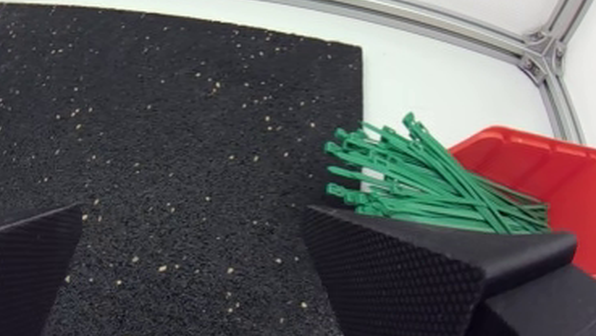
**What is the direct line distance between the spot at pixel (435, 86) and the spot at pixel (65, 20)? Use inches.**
21.3 inches

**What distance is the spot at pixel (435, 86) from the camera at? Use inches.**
19.1 inches

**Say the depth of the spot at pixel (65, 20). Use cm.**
41.8 centimetres

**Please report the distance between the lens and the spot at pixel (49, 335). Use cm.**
24.3 centimetres

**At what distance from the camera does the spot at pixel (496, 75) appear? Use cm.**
53.0 centimetres

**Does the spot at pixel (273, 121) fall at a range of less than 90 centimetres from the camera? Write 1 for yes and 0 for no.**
1

